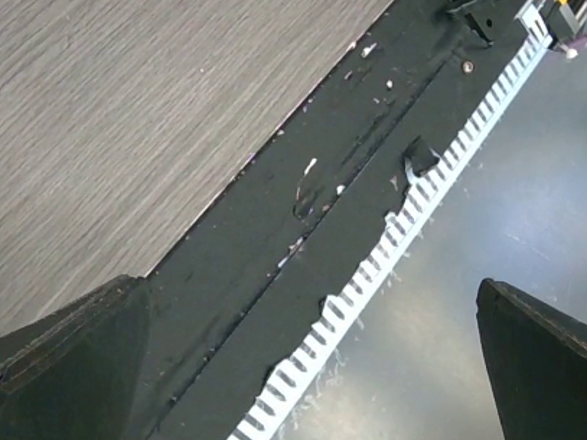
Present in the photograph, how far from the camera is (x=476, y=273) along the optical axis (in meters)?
0.440

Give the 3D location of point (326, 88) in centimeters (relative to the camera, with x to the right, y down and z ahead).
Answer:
(2.2, -8.7, 37.5)

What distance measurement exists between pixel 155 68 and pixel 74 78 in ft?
0.143

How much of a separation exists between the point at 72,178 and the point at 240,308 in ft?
0.400

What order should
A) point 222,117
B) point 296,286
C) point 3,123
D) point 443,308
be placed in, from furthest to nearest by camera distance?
point 443,308
point 296,286
point 222,117
point 3,123

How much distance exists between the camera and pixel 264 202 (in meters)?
0.356

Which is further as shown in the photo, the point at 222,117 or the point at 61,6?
the point at 222,117

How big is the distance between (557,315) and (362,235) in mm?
279

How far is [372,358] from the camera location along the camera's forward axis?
0.395 m

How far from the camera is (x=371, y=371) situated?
39.5 centimetres

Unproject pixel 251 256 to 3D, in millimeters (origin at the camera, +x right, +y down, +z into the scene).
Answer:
(-25, 22, 353)

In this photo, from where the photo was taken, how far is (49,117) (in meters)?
0.300

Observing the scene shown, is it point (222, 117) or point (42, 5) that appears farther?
point (222, 117)

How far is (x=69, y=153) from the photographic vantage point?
30.5 cm

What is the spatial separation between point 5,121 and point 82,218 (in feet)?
0.200

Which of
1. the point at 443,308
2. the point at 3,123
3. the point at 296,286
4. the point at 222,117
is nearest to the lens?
the point at 3,123

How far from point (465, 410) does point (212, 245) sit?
24.5cm

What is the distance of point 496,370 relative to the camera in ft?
0.432

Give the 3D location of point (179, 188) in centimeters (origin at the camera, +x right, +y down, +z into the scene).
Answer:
(-6.5, -1.8, 33.2)

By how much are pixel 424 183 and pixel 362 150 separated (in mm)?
59

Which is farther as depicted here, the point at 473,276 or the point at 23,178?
the point at 473,276

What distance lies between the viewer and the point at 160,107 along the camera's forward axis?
326mm

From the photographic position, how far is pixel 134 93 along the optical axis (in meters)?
0.319
